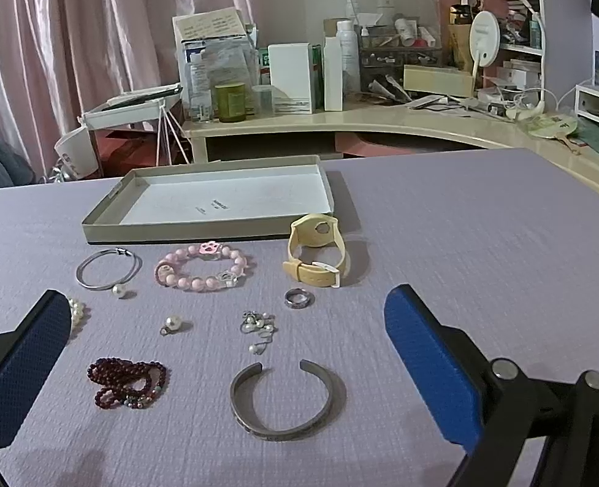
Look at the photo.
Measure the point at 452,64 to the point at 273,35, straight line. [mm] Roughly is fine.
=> distance from the point at 452,64 to the point at 273,35 is roughly 643mm
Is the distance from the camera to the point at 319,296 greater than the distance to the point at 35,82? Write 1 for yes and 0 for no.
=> 0
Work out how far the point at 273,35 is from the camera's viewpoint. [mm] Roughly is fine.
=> The distance between the lens and the point at 273,35 is 1134mm.
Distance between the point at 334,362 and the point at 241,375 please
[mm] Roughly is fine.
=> distance from the point at 334,362 to the point at 241,375 is roughly 67mm
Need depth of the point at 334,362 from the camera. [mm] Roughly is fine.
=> In this image, the depth of the point at 334,362 is roughly 268mm.
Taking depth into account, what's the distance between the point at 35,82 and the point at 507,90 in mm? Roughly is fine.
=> Straight-line distance, the point at 35,82 to the point at 507,90: 1534mm.
